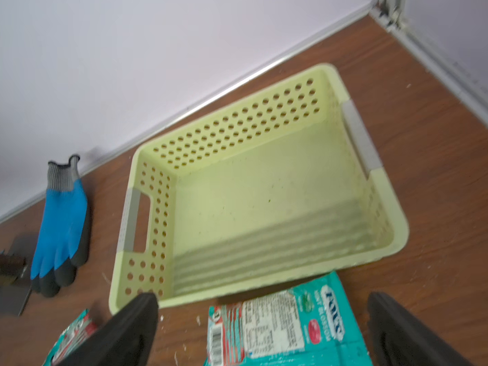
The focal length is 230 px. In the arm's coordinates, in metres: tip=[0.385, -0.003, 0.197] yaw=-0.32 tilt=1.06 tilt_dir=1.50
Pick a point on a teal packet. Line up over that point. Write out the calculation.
Teal packet: pixel (287, 327)
Going straight down, the gripper lands at: (319, 318)
Offset right in the picture ≈ -0.031 m
Offset up in the picture ≈ -0.007 m
Picture right, in the arm's axes = (cos(yaw), sin(yaw)) = (cos(-0.32), sin(-0.32)) = (0.949, -0.315)
Picture up, in the arm's axes = (-sin(yaw), cos(yaw)) = (0.315, 0.949)
Move = offset right * picture right + offset up * picture up = -0.031 * (0.949, -0.315) + (-0.007) * (0.315, 0.949) = (-0.032, 0.003) m
New position = tip + move = (0.385, -0.003) + (-0.032, 0.003) = (0.353, 0.000) m
Distance to move = sqrt((-0.032)^2 + 0.003^2) = 0.032 m
Lined up before moving (within 0.02 m)? 0.032 >= 0.02, so no
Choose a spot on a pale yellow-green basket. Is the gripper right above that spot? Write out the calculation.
Pale yellow-green basket: pixel (269, 189)
Going straight down, the gripper lands at: (319, 318)
Offset right in the picture ≈ -0.052 m
Offset up in the picture ≈ 0.149 m
Picture right, in the arm's axes = (cos(yaw), sin(yaw)) = (cos(-0.32), sin(-0.32)) = (0.949, -0.315)
Picture up, in the arm's axes = (-sin(yaw), cos(yaw)) = (0.315, 0.949)
Move = offset right * picture right + offset up * picture up = -0.052 * (0.949, -0.315) + 0.149 * (0.315, 0.949) = (-0.002, 0.158) m
New position = tip + move = (0.385, -0.003) + (-0.002, 0.158) = (0.383, 0.155) m
Distance to move = sqrt((-0.002)^2 + 0.158^2) = 0.158 m
Lined up (within 0.02 m)? 0.158 >= 0.02, so no
